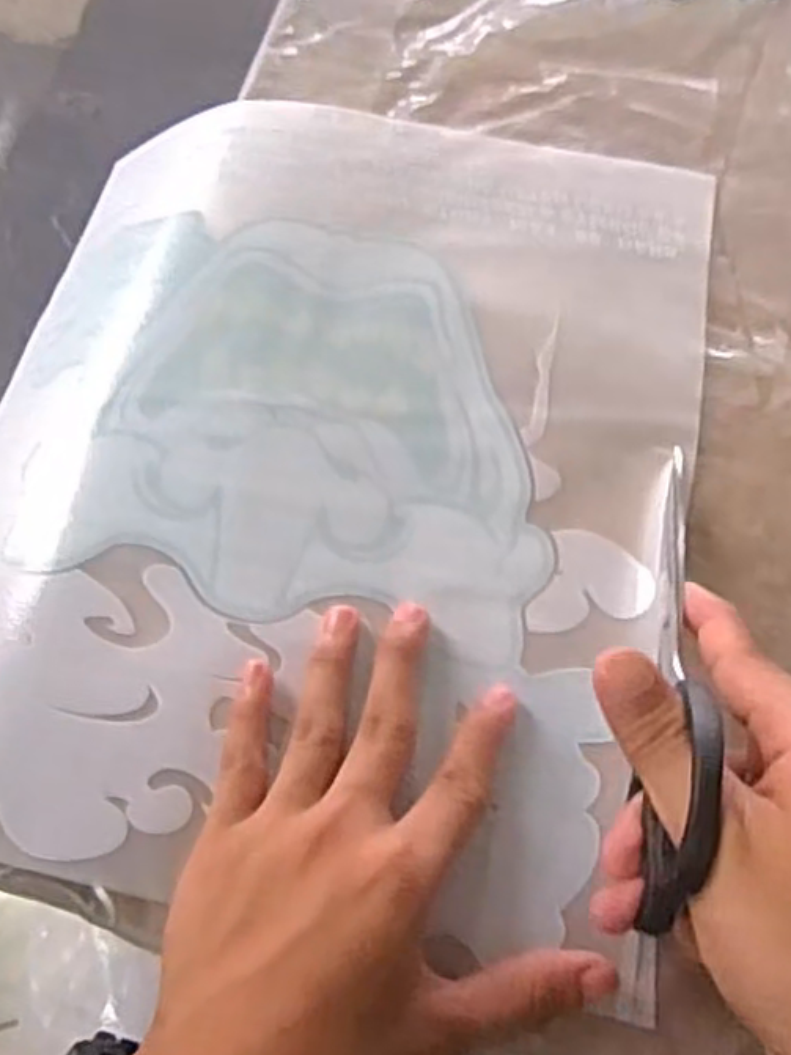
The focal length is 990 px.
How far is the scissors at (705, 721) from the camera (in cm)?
32.6
